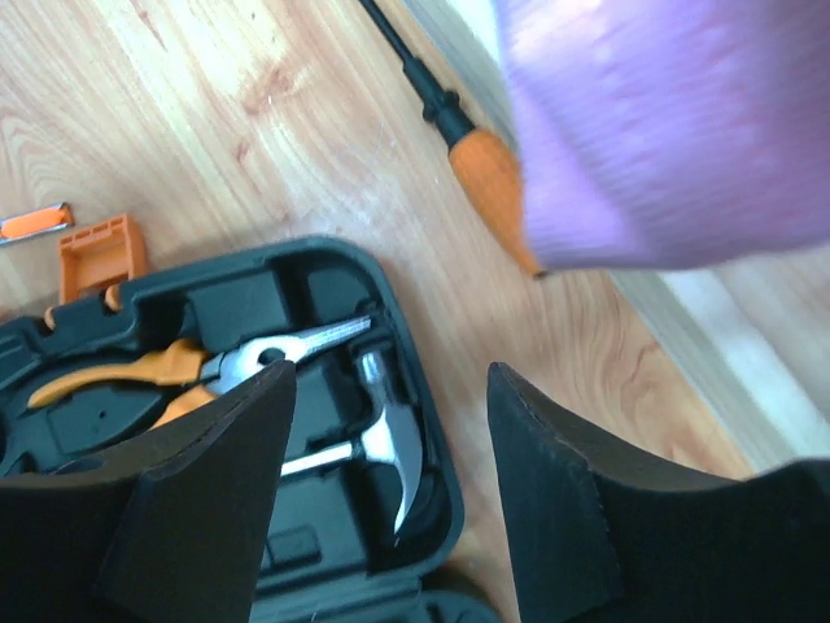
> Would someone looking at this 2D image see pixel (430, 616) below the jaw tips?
Yes.
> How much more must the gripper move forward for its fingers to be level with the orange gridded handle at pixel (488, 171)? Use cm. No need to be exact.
9 cm.
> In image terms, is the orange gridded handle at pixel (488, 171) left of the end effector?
No.
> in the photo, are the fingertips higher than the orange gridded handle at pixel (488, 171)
No.
